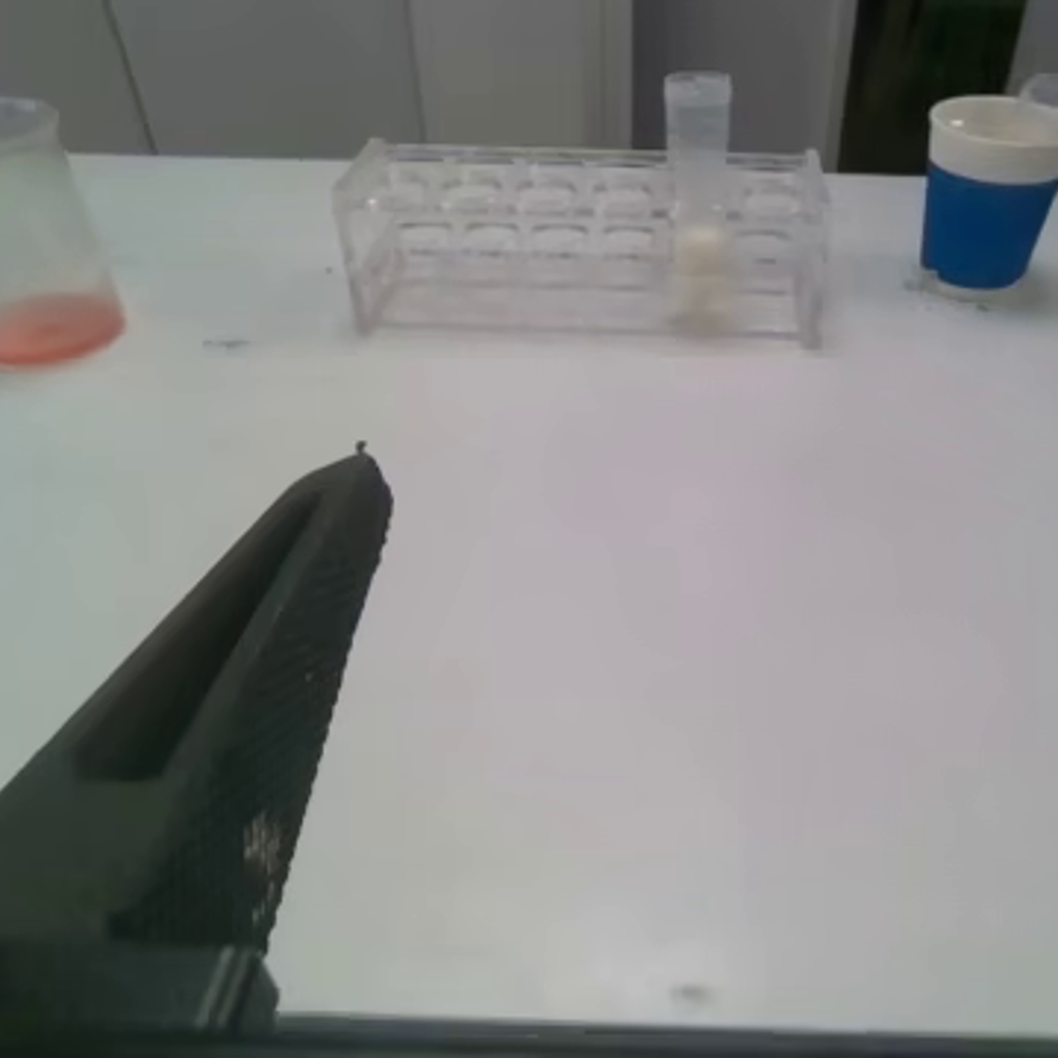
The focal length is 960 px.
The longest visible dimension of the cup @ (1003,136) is 4.0 in.
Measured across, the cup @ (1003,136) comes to 2.5 in.
